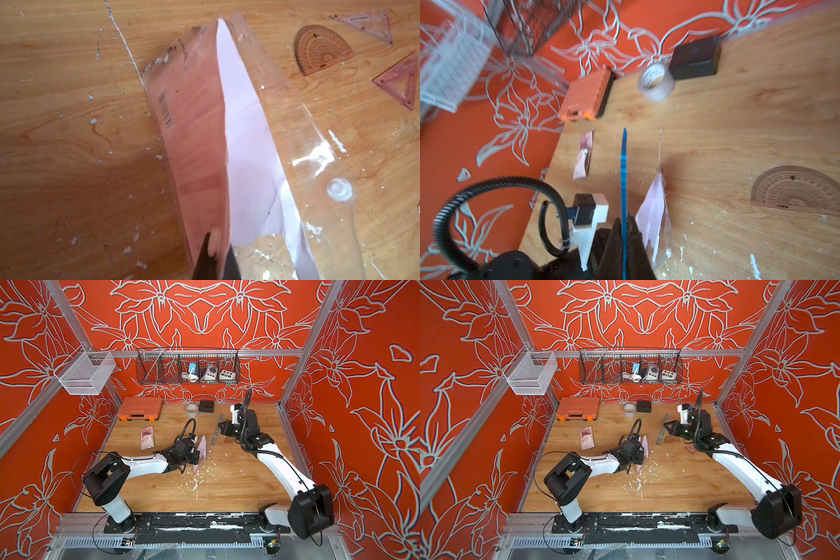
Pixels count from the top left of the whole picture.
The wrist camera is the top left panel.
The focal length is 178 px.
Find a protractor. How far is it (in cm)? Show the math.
Location: (321, 51)
Edge pixels: (311, 25), (329, 66)
Size in pixels = √((329 − 311)² + (66 − 25)²) = 45 px
Physical size ≈ 5.8 cm
Distance from the camera = focal length × physical size ÷ size in pixels = 178 × 5.8 ÷ 45 = 22.9 cm
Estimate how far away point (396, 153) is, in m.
0.210
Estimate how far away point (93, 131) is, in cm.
13.3
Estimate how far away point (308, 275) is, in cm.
14.6
